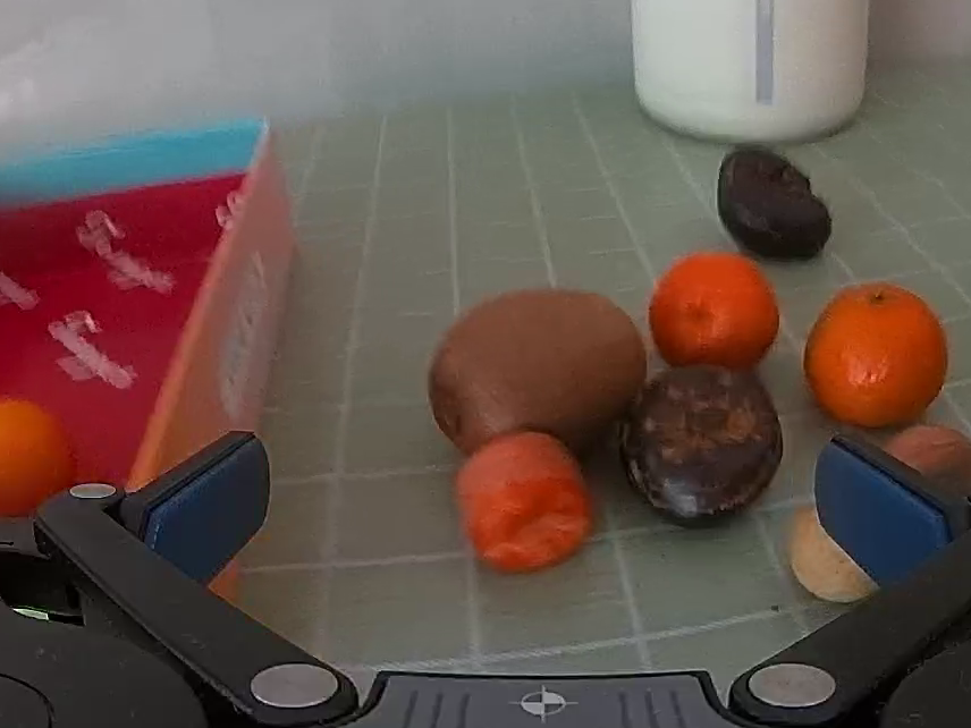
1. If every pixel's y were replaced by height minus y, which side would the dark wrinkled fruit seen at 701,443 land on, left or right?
Right.
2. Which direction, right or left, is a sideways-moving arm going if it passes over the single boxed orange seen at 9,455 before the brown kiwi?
Right.
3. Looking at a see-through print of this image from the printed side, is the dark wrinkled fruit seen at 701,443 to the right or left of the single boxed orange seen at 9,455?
Right.
